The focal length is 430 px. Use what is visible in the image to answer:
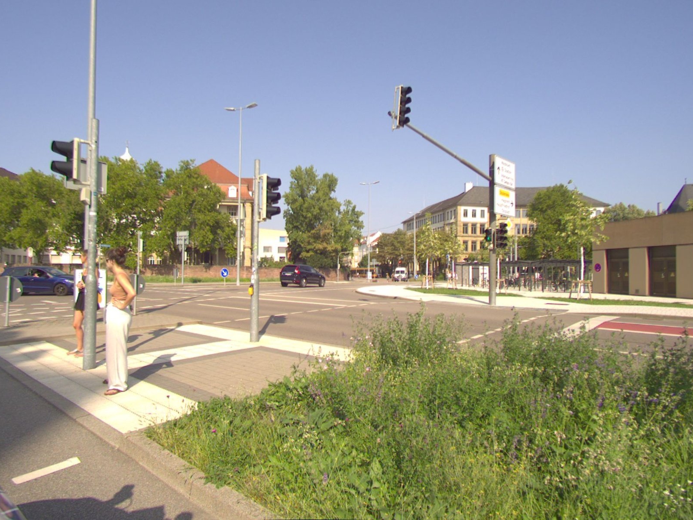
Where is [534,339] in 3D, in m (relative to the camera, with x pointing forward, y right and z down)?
(9.30, 3.89, 1.60)

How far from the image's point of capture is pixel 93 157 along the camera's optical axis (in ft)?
19.4

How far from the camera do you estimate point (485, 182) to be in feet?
61.9

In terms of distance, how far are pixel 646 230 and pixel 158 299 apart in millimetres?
27181

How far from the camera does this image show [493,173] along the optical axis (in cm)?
1852

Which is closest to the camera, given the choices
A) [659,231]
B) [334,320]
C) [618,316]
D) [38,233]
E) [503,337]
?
[503,337]

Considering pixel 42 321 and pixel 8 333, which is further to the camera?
pixel 42 321

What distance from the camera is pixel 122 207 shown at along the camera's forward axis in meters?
63.2

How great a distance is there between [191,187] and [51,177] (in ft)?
72.5

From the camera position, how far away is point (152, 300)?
18.2m

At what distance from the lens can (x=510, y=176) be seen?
1918cm

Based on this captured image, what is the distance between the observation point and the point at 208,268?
6976cm

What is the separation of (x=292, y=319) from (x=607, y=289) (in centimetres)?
2532

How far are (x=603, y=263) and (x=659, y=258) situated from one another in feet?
12.2

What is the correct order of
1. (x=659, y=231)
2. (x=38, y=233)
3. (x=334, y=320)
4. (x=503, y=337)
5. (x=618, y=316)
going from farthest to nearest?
1. (x=38, y=233)
2. (x=659, y=231)
3. (x=618, y=316)
4. (x=334, y=320)
5. (x=503, y=337)

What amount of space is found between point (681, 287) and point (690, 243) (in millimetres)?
2358

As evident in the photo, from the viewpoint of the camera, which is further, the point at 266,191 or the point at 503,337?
the point at 503,337

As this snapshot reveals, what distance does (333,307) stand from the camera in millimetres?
15874

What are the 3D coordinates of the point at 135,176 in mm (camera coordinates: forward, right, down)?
(64851, -32723, -12581)

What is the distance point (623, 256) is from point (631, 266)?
1.20m

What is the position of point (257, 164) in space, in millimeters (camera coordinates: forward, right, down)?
(8348, -1760, -1810)

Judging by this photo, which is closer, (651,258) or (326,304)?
(326,304)

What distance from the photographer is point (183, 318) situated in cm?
1109
